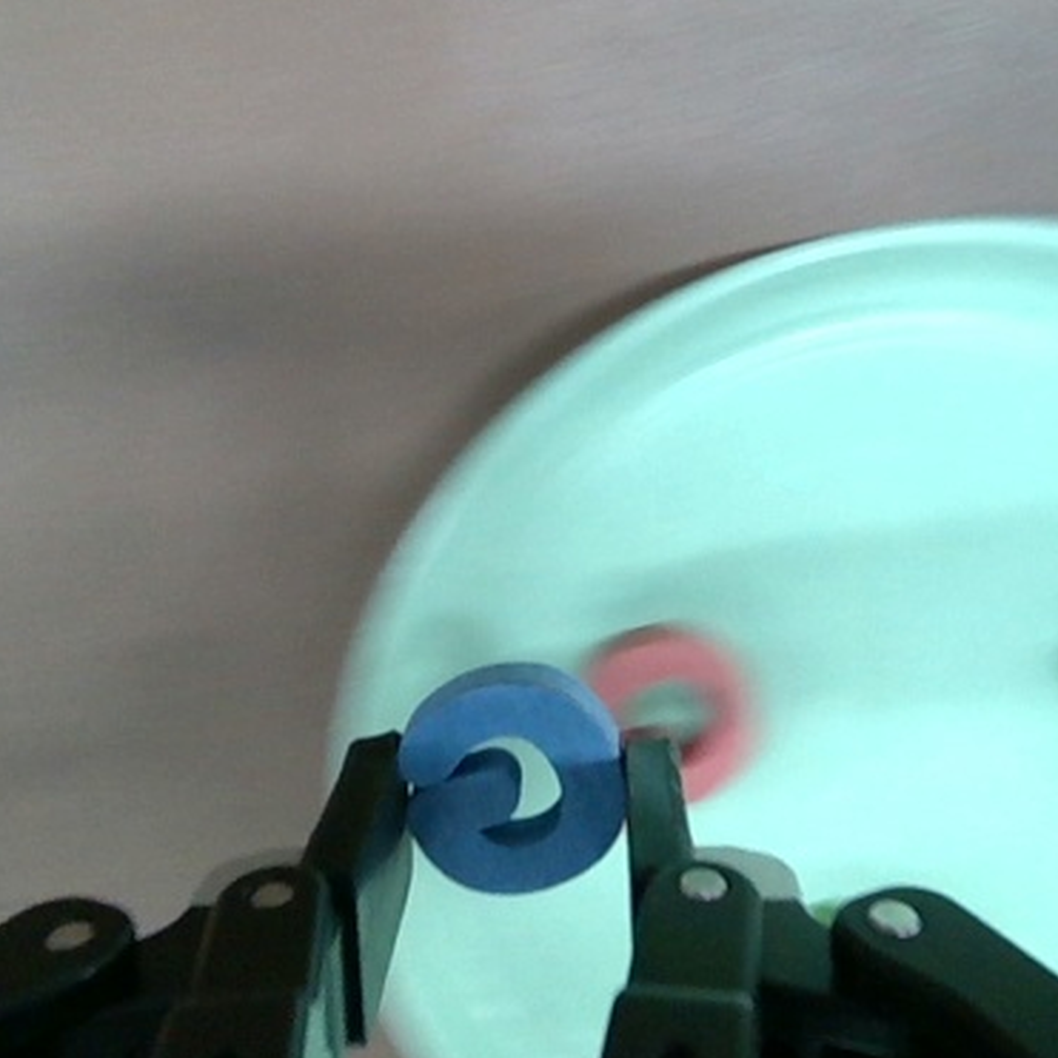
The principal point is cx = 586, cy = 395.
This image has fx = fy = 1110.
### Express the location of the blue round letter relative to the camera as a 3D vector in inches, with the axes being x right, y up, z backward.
[-0.4, -2.0, -5.8]

